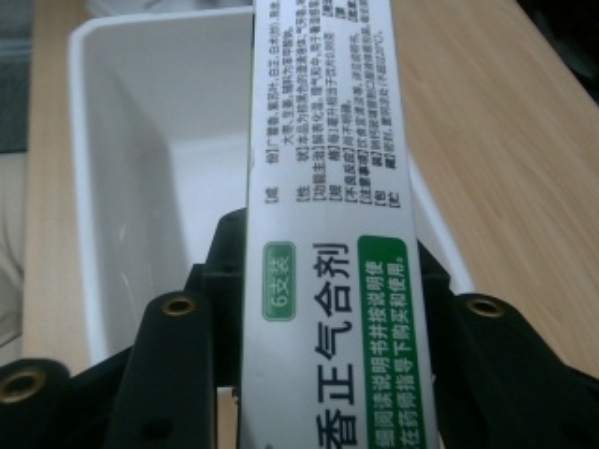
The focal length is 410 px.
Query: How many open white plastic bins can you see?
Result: There is one open white plastic bin.
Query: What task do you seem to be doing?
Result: I seem to be moving a box with Chinese text on it into or out of a white bin.
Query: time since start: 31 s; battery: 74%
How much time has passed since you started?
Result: 31 seconds have passed since I started.
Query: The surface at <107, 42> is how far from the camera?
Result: Roughly 26.5 centimeters from the viewpoint.
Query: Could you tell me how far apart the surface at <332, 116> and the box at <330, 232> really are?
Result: Roughly 2.4 centimeters.
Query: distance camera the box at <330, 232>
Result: Approximately 7.4 centimeters.
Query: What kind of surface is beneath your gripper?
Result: It is a light brown surface with a wood-grain look.
